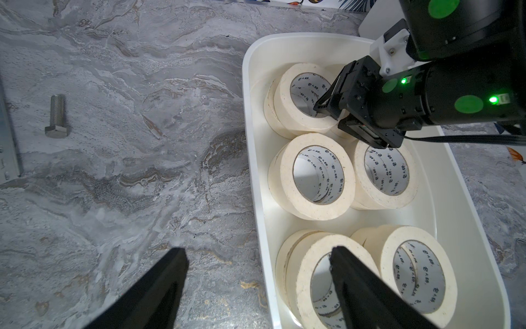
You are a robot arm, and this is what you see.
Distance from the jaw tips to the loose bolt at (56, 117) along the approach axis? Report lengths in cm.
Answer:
about 20.3 centimetres
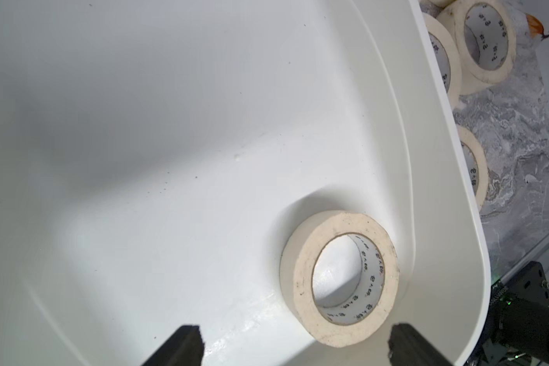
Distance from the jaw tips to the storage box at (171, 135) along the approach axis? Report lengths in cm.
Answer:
about 15.8 centimetres
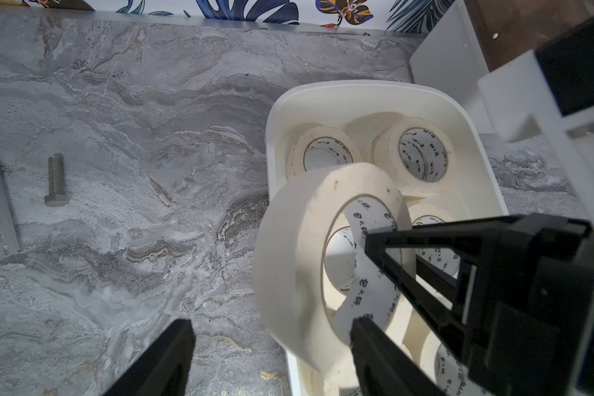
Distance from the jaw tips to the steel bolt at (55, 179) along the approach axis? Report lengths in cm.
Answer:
about 22.7 centimetres
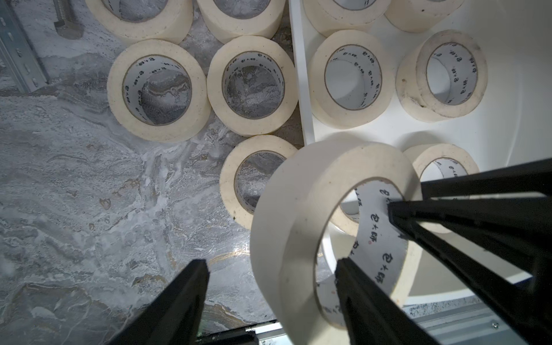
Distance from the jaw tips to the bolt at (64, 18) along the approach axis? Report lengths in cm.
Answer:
about 22.7 centimetres
